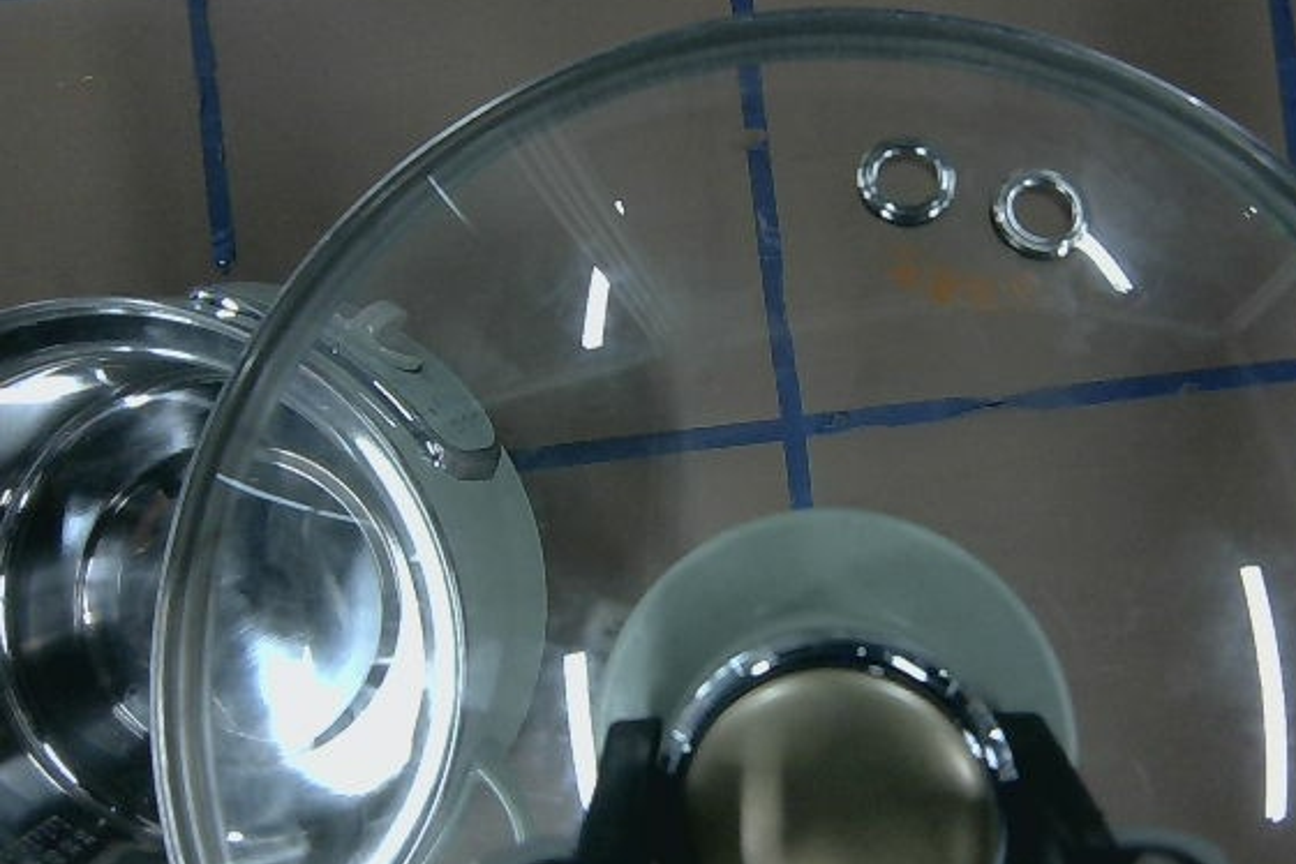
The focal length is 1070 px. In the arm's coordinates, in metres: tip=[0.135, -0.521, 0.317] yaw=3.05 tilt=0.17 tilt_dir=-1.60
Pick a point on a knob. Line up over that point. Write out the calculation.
Knob: pixel (837, 807)
Spot straight below the gripper: (822, 777)
Gap right in the picture ≈ 0.001 m
Gap up in the picture ≈ 0.004 m
Picture right, in the arm's axes = (cos(yaw), sin(yaw)) = (cos(3.05), sin(3.05)) = (-0.996, 0.091)
Picture up, in the arm's axes = (-sin(yaw), cos(yaw)) = (-0.091, -0.996)
Move = gap right * picture right + gap up * picture up = 0.001 * (-0.996, 0.091) + 0.004 * (-0.091, -0.996) = (-0.001, -0.004) m
Goal = tip + move = (0.135, -0.521) + (-0.001, -0.004) = (0.134, -0.525) m
Distance to move = sqrt((-0.001)^2 + (-0.004)^2) = 0.004 m
Lined up before moving (within 0.02 m)? 0.004 < 0.02, so yes
